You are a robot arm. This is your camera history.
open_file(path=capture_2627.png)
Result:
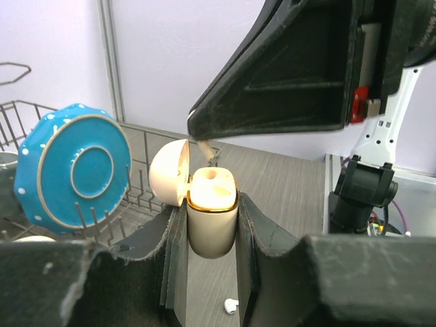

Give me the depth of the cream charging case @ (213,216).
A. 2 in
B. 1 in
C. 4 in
C
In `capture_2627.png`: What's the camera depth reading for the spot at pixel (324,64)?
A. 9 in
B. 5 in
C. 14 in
B
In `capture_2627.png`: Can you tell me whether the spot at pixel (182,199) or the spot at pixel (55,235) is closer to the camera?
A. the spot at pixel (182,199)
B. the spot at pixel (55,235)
A
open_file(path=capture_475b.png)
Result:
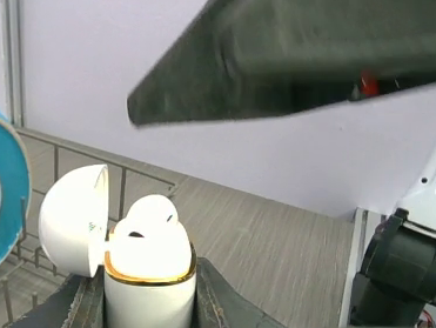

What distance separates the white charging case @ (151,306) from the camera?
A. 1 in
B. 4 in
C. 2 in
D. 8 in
B
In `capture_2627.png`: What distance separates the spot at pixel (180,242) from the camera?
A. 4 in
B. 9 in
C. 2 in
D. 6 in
A
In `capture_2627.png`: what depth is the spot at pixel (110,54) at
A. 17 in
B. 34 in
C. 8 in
B
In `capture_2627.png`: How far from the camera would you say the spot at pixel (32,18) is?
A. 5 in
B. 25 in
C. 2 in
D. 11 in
B
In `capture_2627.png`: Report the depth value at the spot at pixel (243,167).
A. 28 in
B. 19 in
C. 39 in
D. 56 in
A
